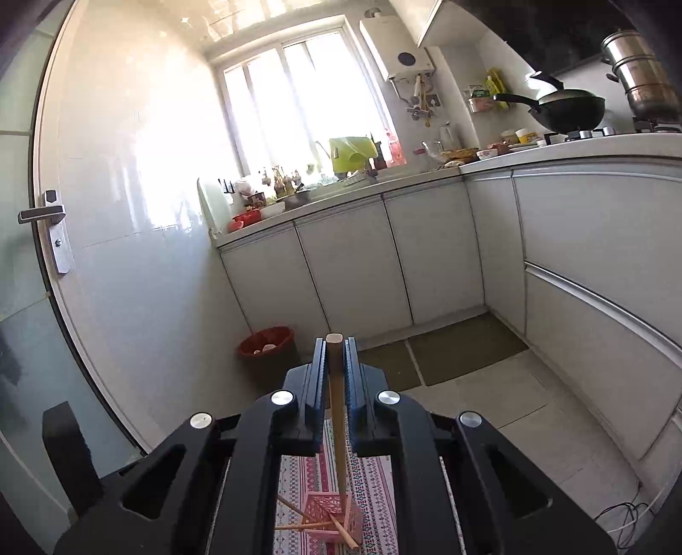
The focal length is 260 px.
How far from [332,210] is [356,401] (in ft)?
3.639

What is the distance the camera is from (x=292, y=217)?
1.136m

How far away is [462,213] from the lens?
3.618 ft

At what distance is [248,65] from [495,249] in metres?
2.149

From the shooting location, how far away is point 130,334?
1.822ft

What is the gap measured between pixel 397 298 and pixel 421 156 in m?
0.965

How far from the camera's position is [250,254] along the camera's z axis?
120.4cm

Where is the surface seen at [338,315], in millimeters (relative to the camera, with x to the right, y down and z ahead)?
(7, 164, 1283)

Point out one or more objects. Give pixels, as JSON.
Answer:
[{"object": "pink holder", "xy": [337, 512]}]

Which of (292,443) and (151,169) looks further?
(151,169)

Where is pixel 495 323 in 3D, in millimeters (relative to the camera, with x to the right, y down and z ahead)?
(813, 211, 1160)

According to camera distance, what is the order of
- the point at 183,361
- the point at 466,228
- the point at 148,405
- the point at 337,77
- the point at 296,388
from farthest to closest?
the point at 337,77 > the point at 466,228 > the point at 183,361 > the point at 148,405 > the point at 296,388

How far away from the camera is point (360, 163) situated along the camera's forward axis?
1394mm

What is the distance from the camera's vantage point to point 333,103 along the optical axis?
5.069 feet

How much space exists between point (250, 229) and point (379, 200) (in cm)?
59.9

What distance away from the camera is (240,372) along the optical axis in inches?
42.92

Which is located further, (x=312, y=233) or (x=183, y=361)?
(x=312, y=233)

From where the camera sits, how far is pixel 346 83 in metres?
1.491
